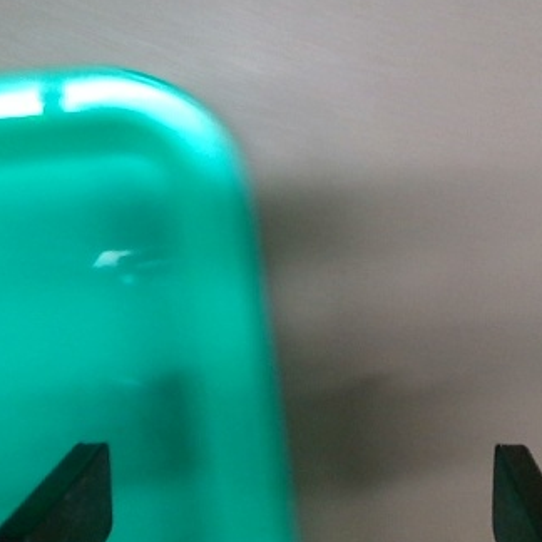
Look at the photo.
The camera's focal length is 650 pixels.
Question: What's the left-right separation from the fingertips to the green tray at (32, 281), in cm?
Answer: 8.9 centimetres to the left

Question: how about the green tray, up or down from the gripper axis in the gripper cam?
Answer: Up

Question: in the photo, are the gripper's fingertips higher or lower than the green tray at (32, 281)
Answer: Lower

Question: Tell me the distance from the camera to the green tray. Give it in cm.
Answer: About 20.6 centimetres

